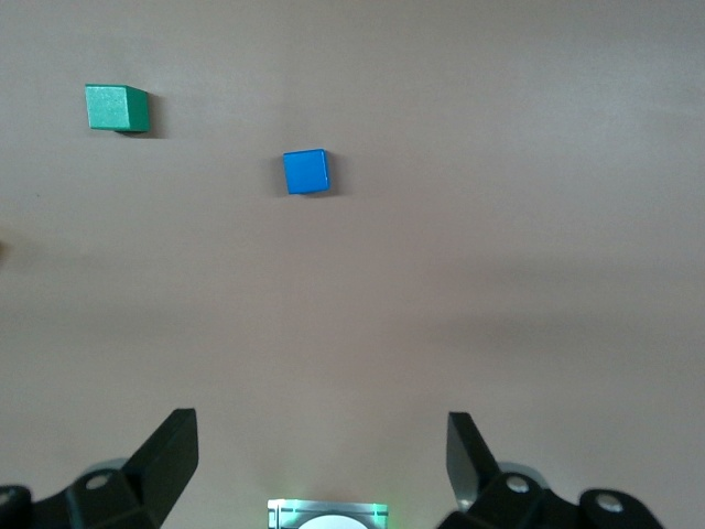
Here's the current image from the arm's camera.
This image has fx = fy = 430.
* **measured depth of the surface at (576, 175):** 56 cm
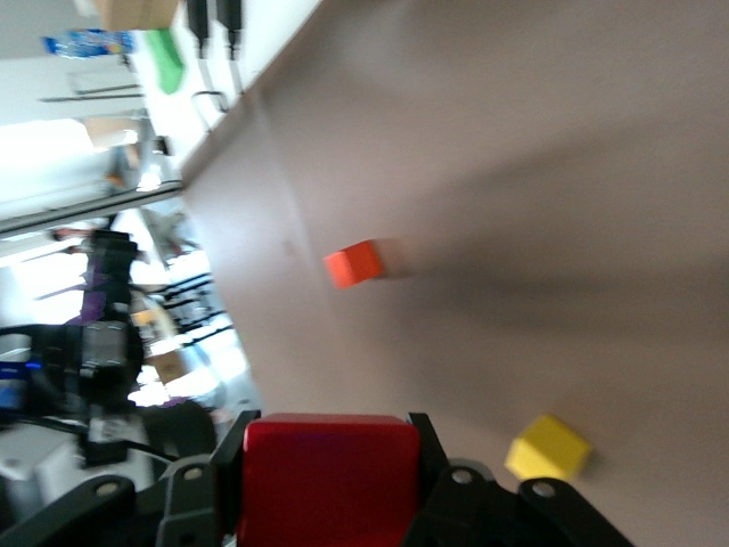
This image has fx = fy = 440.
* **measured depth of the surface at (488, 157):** 40 cm
